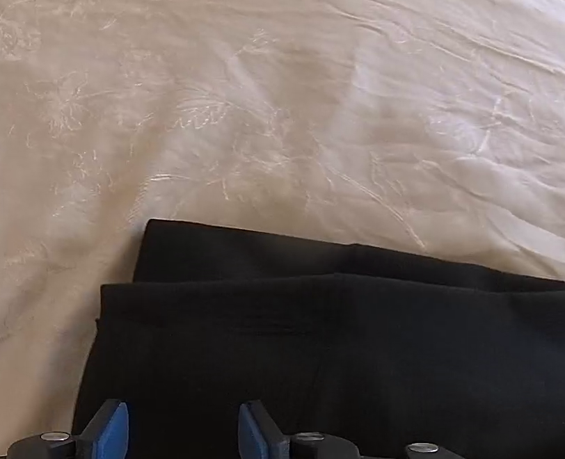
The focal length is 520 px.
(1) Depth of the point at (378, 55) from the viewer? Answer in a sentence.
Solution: The scene depth at the point at (378, 55) is 15.7 inches.
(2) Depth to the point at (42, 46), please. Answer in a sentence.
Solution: From where the picture was taken, the point at (42, 46) is about 14.0 inches away.
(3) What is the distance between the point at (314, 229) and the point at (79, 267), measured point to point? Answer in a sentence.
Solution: Measured point to point, the point at (314, 229) and the point at (79, 267) are 5.1 inches apart.
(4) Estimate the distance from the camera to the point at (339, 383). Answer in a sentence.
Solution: The point at (339, 383) is at a depth of 8.3 inches.
